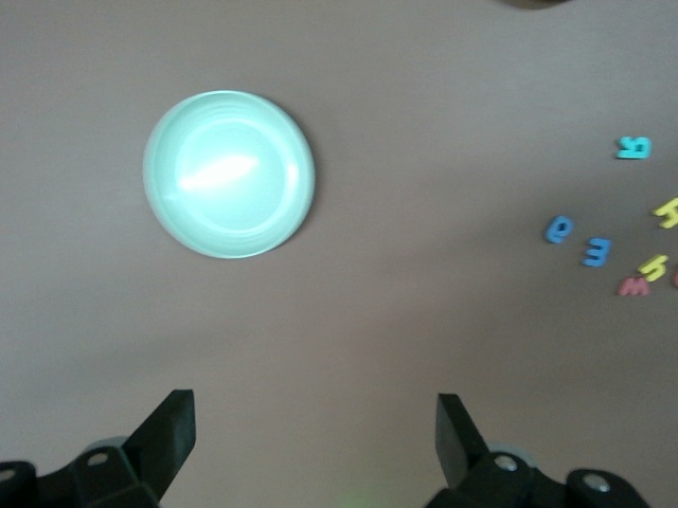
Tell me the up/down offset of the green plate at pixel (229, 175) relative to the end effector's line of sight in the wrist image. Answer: Around 13.6 centimetres up, I think.
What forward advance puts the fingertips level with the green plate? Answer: Approx. 36.3 centimetres.
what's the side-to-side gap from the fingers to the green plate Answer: Maybe 13.2 centimetres to the left.
